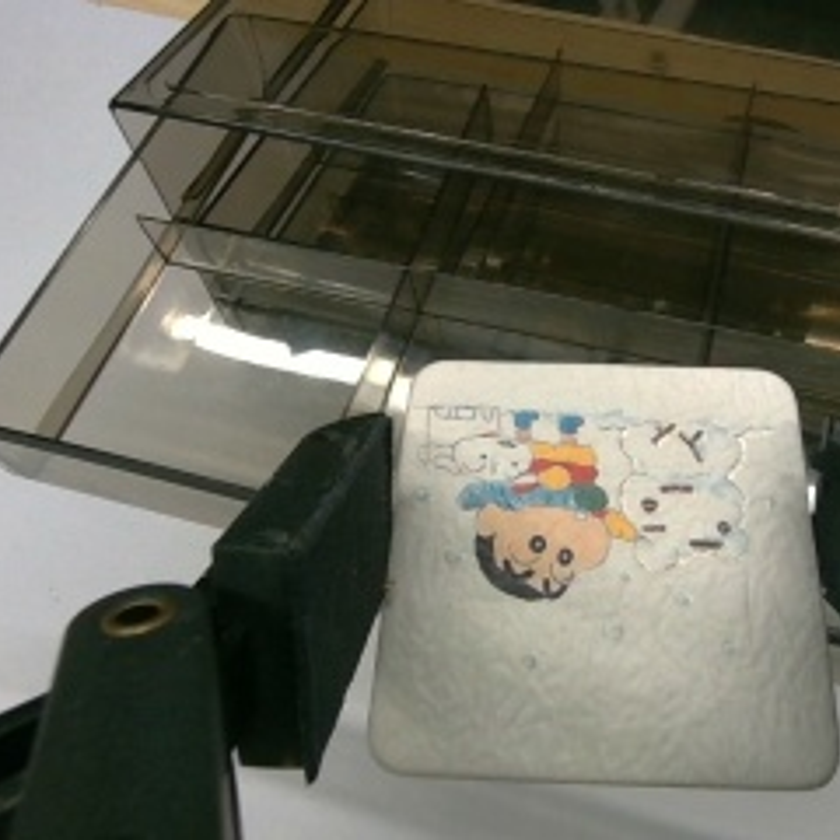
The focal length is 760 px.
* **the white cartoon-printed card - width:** 5.1 centimetres
